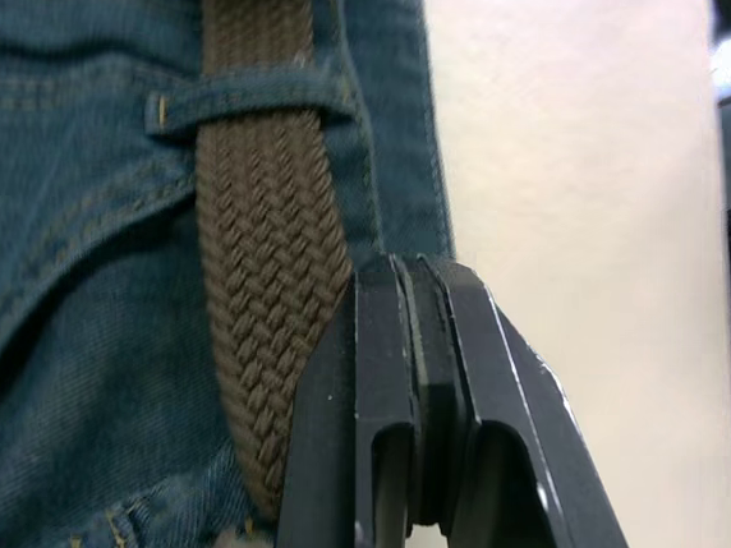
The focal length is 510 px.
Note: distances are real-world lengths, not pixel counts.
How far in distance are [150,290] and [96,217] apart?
19 mm

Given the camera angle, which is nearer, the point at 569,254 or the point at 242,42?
the point at 242,42

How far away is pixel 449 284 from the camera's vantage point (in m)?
0.073

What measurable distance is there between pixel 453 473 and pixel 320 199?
6.3cm

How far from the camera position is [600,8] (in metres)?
0.260

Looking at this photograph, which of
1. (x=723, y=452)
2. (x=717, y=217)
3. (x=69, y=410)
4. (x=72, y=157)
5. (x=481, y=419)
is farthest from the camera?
(x=717, y=217)

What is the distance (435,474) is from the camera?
63 mm

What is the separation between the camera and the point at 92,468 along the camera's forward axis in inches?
3.51

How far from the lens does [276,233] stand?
0.099 metres

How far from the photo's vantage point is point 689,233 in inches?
8.64

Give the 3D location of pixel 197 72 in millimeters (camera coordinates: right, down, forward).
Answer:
(-45, -54, 134)

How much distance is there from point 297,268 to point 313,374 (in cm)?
3.5

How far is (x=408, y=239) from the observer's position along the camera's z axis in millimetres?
134

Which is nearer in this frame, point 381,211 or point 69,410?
point 69,410

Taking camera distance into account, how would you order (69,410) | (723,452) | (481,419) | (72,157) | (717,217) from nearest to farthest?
1. (481,419)
2. (69,410)
3. (72,157)
4. (723,452)
5. (717,217)

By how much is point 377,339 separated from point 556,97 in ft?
0.653

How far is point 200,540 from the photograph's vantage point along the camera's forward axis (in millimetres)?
82

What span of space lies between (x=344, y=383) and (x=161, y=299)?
60 mm

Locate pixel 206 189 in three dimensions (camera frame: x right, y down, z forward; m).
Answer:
(-0.034, -0.018, 0.106)

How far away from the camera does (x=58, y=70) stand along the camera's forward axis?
0.409ft

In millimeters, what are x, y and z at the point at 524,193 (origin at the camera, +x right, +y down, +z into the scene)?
(62, -31, 194)

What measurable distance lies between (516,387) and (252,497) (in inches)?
1.73

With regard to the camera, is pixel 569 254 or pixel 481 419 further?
pixel 569 254
